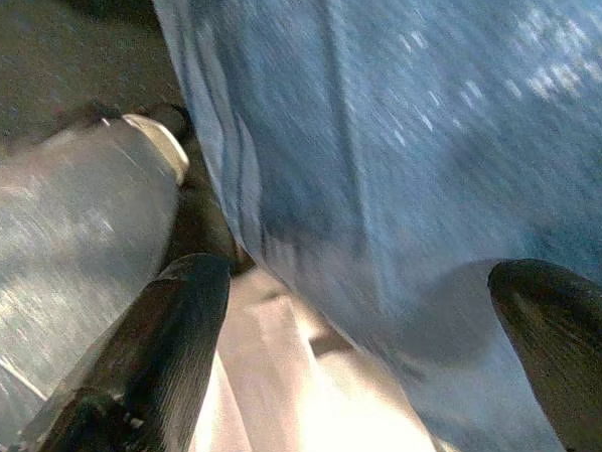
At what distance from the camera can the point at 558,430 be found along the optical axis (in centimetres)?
7.7

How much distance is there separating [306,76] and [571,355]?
0.290ft

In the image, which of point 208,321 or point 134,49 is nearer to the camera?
point 208,321

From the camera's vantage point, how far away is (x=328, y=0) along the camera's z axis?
0.10m

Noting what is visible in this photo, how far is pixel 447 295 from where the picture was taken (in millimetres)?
113

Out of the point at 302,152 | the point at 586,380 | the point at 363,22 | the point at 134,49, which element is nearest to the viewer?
the point at 586,380

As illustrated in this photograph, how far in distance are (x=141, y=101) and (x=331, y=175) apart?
21.46 inches

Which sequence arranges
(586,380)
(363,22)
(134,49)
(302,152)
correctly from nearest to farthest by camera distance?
(586,380) < (363,22) < (302,152) < (134,49)

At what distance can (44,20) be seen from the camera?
0.54 meters

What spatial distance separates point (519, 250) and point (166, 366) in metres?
0.08

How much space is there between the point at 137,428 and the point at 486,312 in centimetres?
8.8

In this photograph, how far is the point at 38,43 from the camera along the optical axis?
54.4cm

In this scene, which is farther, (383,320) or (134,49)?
(134,49)

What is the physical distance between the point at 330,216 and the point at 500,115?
63 millimetres

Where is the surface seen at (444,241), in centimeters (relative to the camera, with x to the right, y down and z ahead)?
(3.7, 0.4, 10.5)

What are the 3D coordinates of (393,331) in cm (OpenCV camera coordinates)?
(3.2, 3.7, 14.1)

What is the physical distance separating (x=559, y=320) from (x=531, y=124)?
0.04 metres

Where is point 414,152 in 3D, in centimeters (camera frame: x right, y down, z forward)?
(2.8, -1.8, 9.9)

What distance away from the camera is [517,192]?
90 millimetres

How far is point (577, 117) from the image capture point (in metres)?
0.08

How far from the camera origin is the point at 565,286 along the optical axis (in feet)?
0.25

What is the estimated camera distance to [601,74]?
7.4 centimetres

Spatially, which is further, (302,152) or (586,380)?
(302,152)
